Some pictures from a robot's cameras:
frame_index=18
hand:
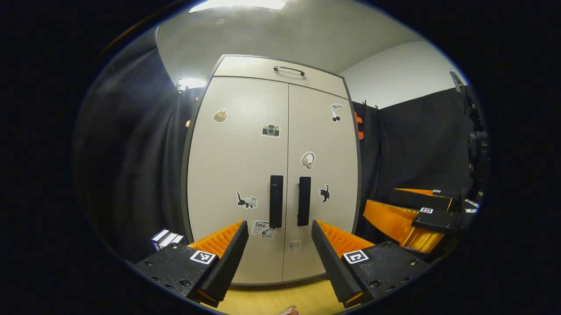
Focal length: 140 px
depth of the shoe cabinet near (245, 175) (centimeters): 32.9
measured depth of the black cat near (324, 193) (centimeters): 37.1
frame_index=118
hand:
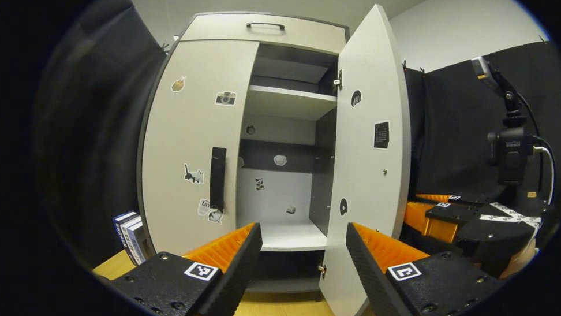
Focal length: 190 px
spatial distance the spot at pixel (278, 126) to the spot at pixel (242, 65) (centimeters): 36.1
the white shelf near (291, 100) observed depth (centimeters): 50.6
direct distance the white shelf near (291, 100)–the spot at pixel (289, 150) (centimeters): 27.7
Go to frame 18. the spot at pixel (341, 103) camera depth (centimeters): 44.4
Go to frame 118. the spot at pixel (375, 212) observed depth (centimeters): 23.5
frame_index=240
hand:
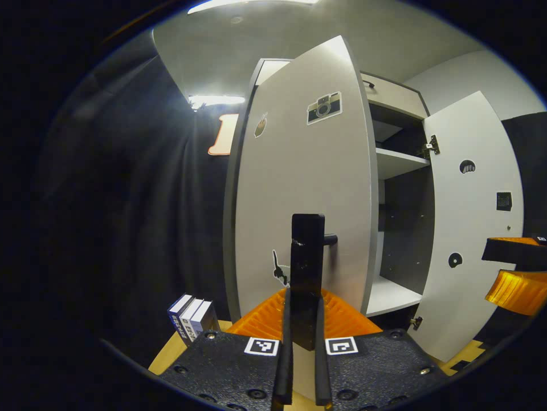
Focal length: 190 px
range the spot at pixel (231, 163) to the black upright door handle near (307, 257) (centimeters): 26.8
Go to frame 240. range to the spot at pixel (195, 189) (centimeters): 91.3
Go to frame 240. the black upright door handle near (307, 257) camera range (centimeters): 11.6
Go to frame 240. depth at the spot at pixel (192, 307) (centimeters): 46.6
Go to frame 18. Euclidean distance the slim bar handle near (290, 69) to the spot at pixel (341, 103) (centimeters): 23.7
